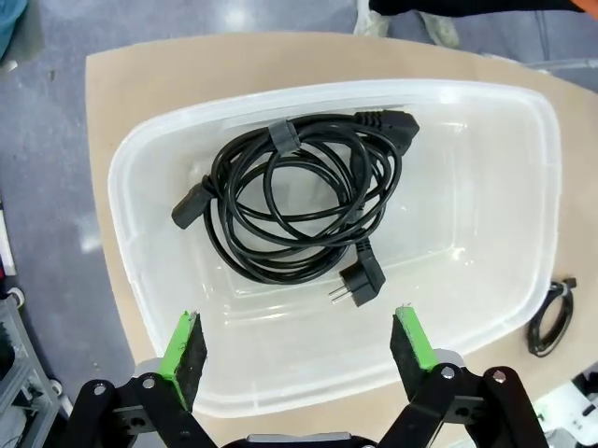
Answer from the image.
What's the camera's distance to the spot at (146, 158)? Use mm. Return JSON. -> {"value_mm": 179}
Is the spot at (219, 324) set back farther from the camera than the spot at (29, 404)? Return JSON. -> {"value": false}
Is the spot at (535, 304) farther from the camera than the spot at (111, 338)? Return JSON. -> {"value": false}
Verify: the spot at (410, 297) has smaller depth from the camera than the spot at (262, 83). Return JSON. -> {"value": false}
Judging from the image, how far is the spot at (262, 83) from the spot at (410, 297)? Use mm. Return JSON. -> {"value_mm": 245}
Measure the straight-line distance from the spot at (29, 404) to the spot at (146, 158). Use mm. Return JSON. -> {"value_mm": 1605}
Tell me how far it is between the spot at (111, 338) and the spot at (219, 324). Use mm. Return JSON. -> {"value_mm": 1220}
